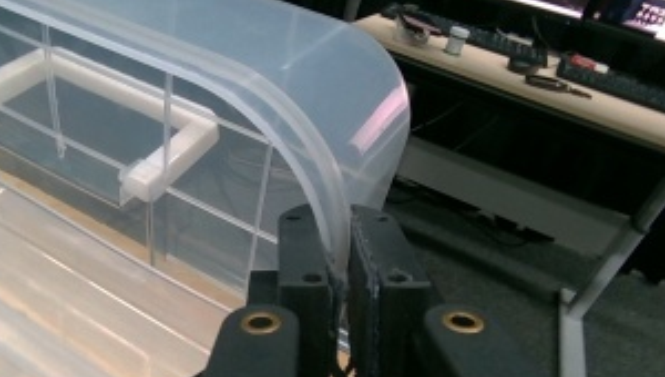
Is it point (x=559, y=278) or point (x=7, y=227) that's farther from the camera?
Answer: point (x=559, y=278)
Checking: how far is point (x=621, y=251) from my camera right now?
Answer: 1.46 metres
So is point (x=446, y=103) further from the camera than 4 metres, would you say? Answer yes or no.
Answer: no
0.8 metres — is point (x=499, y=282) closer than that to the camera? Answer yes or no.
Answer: no
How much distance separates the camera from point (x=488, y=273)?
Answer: 1.75 metres
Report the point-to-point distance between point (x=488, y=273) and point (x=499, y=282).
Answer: 0.05 metres
